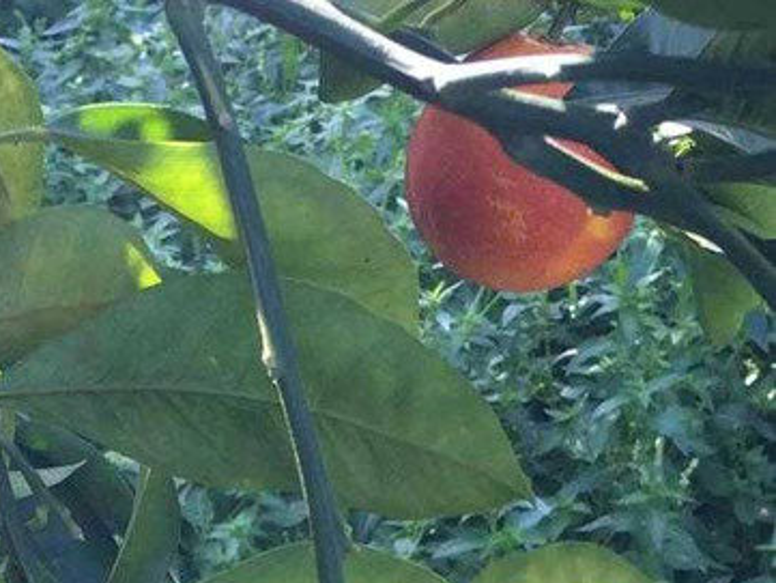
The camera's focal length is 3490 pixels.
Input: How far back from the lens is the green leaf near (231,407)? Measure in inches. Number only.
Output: 25.7
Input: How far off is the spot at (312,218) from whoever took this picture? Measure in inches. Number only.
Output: 27.3
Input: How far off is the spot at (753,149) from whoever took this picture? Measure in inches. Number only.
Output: 23.5
